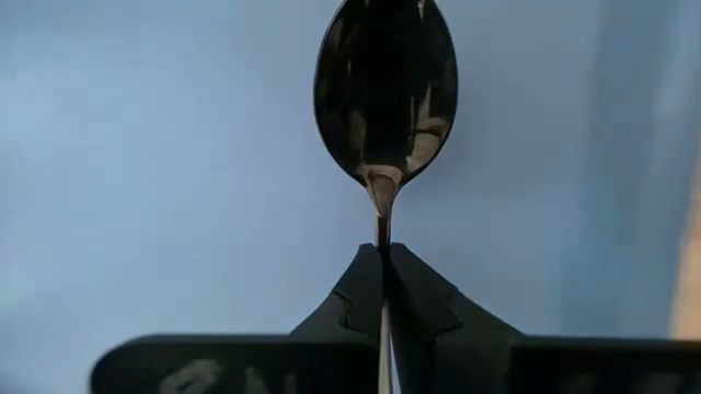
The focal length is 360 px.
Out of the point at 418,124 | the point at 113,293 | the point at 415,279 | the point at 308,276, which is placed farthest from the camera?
the point at 113,293

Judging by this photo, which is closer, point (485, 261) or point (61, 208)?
point (485, 261)

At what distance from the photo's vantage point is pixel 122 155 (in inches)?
6.93

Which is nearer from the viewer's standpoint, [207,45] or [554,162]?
[554,162]

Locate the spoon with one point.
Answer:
[386, 92]

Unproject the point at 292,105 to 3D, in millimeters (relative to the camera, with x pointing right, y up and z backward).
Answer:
(-22, 36, -140)

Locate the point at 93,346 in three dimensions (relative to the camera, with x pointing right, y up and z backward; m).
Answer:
(-0.145, -0.084, -0.199)

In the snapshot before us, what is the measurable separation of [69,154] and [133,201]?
51 millimetres

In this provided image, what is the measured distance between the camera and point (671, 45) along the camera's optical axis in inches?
3.87

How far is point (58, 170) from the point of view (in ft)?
0.637

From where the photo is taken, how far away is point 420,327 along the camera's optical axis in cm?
6.4

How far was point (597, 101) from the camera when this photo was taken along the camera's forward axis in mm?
106

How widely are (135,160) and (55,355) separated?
5.54 inches

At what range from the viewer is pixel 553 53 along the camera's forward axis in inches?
4.29

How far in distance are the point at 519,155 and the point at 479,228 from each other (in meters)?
0.026

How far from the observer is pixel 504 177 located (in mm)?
114

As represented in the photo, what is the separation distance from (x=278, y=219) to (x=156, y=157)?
0.235ft

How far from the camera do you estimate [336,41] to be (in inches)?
3.65
